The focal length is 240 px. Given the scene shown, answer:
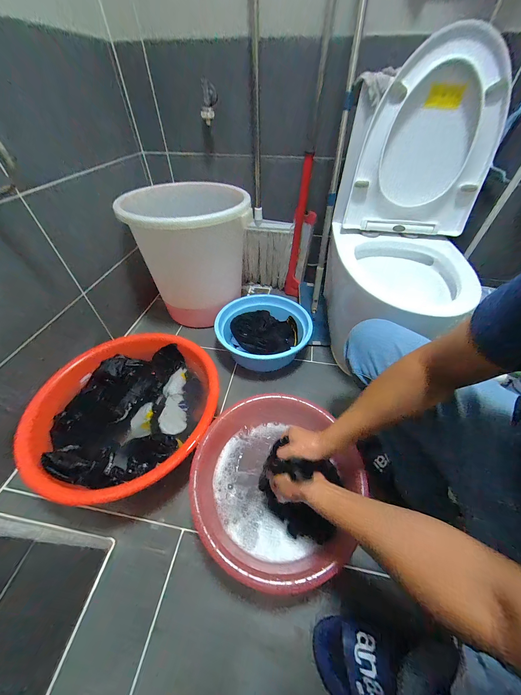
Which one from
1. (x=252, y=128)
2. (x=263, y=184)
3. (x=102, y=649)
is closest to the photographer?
(x=102, y=649)

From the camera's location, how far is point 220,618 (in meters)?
0.497

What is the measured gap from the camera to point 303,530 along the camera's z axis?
0.542 meters

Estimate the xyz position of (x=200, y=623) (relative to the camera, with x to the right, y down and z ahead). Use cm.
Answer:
(-12.1, 56.2, 48.6)

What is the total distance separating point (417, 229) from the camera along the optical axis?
84.6cm

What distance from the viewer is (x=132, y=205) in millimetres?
1075

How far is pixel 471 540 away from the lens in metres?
0.288

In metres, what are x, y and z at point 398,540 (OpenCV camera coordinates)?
(0.182, 0.256, 0.316)

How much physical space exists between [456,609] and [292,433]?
296 millimetres

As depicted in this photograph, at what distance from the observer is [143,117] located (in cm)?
102.3

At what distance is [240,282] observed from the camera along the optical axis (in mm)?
1419

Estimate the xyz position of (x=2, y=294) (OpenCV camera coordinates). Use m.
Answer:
(-0.661, -0.137, 0.611)

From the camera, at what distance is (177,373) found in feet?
2.653

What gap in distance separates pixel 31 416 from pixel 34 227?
0.530 meters

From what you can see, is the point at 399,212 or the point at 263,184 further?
the point at 263,184

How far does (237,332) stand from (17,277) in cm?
65.5

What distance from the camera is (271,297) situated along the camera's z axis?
107.3 cm

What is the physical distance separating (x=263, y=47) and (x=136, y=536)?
153.0cm

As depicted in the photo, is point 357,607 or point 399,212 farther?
point 399,212

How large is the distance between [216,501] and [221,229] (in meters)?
1.123

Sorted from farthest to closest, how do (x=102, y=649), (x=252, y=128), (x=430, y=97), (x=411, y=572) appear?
1. (x=252, y=128)
2. (x=430, y=97)
3. (x=102, y=649)
4. (x=411, y=572)

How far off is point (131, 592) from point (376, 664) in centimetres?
50.9

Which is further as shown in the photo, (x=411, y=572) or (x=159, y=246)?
(x=159, y=246)
